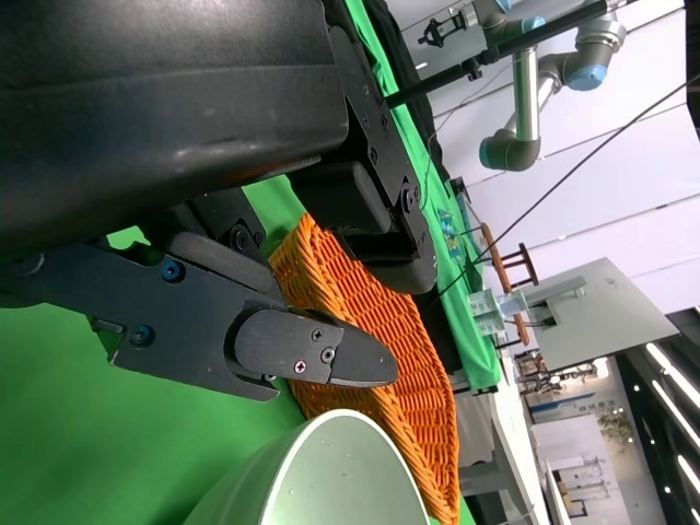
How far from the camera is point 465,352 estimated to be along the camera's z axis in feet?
3.061

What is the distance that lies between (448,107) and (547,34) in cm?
96.8

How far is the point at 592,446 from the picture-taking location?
442.8 centimetres

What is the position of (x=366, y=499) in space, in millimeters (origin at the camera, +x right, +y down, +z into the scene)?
(6, 154, 279)

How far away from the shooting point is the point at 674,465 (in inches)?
168.33

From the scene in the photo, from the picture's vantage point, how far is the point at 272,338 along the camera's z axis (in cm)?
10.1

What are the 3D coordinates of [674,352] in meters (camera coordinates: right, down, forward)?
(3.112, 0.882, 4.170)

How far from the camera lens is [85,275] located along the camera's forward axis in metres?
0.071

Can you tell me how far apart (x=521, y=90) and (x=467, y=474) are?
108.8cm

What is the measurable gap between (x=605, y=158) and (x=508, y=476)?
1.253 meters

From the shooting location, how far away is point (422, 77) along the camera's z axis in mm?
1482

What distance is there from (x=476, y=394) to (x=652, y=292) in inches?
55.03

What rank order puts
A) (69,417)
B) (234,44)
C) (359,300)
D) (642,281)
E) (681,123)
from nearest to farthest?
(234,44) < (69,417) < (359,300) < (681,123) < (642,281)

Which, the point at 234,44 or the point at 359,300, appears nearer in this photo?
the point at 234,44

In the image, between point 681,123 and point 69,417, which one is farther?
point 681,123

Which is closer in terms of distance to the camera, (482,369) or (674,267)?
(482,369)

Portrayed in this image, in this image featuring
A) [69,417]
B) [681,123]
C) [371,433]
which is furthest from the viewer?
[681,123]

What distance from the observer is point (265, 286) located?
0.336ft

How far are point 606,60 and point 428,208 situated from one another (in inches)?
36.78

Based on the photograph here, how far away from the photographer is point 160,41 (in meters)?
0.055

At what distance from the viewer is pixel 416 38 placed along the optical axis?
125.4 cm

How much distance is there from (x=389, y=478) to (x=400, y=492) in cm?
1.2

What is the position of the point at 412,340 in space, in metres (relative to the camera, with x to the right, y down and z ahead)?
(0.063, 0.088, 0.487)
